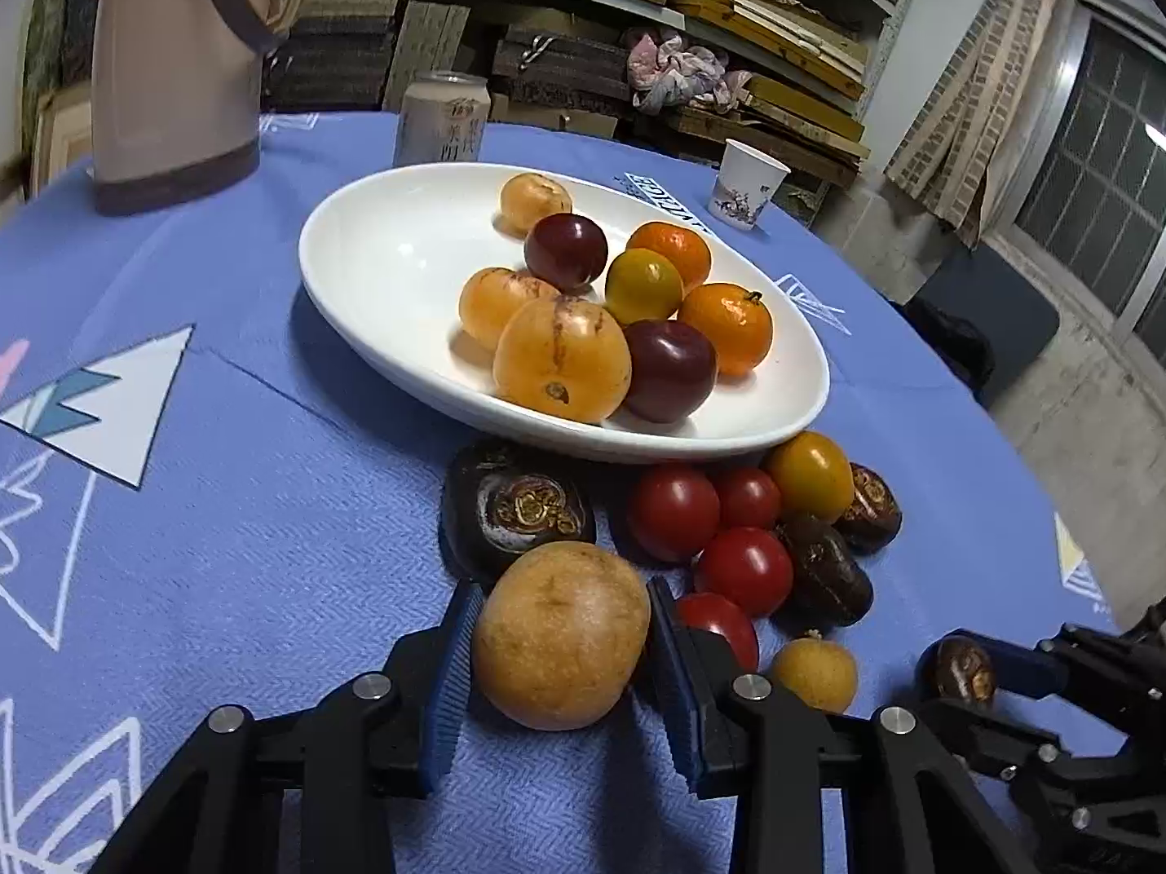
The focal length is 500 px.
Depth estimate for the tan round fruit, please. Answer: About 0.094 meters.
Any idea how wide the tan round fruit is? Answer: About 0.035 meters.
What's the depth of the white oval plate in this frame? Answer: About 0.215 meters.
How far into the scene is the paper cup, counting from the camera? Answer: About 0.418 meters.
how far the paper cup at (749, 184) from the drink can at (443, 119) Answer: About 0.305 meters.
